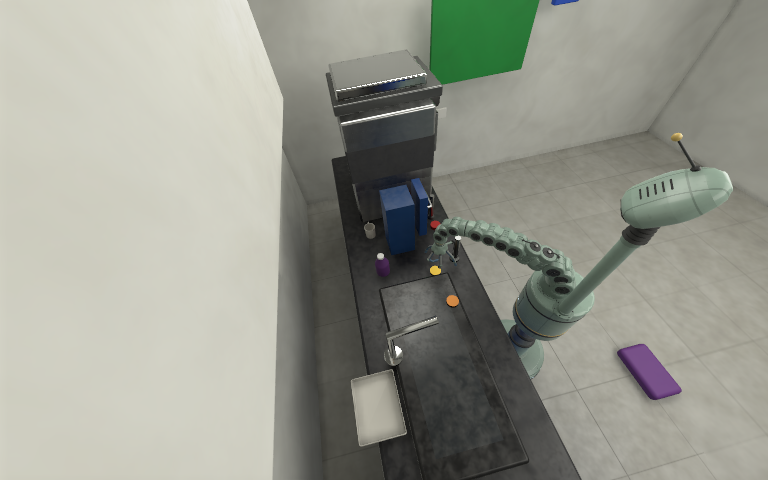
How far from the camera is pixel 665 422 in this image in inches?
76.06

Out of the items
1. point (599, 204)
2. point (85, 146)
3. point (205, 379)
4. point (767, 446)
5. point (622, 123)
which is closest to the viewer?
point (85, 146)

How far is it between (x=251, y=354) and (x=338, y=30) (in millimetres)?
2708

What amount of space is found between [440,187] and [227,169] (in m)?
3.352

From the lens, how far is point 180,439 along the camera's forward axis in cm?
25.5

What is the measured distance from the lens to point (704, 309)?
2375 millimetres

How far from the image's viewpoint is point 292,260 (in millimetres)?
2392

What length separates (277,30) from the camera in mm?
2233

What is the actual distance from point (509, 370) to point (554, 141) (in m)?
3.490

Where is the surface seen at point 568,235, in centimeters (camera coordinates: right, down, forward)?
(197.6, -4.8, 297.6)

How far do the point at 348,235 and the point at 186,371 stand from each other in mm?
1791

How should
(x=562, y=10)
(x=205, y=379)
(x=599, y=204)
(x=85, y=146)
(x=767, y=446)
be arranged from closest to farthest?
(x=85, y=146)
(x=205, y=379)
(x=767, y=446)
(x=562, y=10)
(x=599, y=204)

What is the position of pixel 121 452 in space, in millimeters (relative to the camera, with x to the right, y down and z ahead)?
(-190, 154, 201)

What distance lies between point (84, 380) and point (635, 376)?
9.734 ft

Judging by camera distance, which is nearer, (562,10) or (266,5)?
(266,5)

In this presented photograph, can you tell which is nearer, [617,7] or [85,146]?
[85,146]

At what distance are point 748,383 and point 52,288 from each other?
3562mm

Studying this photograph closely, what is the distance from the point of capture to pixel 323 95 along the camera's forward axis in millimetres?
2678

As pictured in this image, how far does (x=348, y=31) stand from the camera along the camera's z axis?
7.671ft

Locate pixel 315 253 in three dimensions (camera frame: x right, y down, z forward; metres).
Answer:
(-0.775, 0.153, 3.143)

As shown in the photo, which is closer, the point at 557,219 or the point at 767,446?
the point at 767,446

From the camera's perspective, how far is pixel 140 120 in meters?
0.298

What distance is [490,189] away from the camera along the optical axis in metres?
3.520
